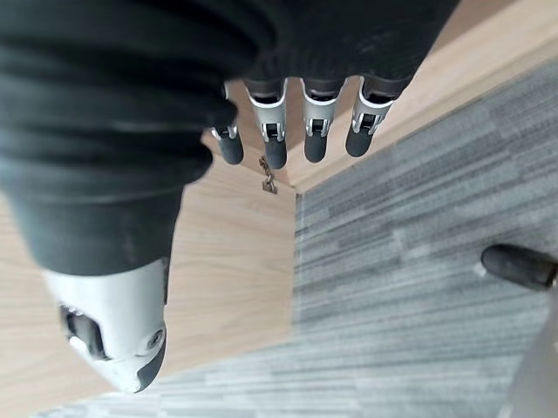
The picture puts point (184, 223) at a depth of 20.0 inches.
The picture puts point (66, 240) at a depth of 1.8 inches.
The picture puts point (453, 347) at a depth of 21.3 inches.
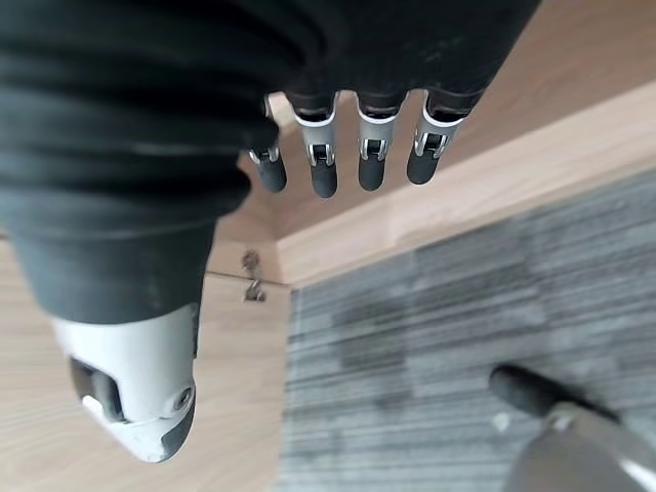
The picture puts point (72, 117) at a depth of 1.5 inches.
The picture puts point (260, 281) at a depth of 25.6 inches.
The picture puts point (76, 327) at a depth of 1.9 inches.
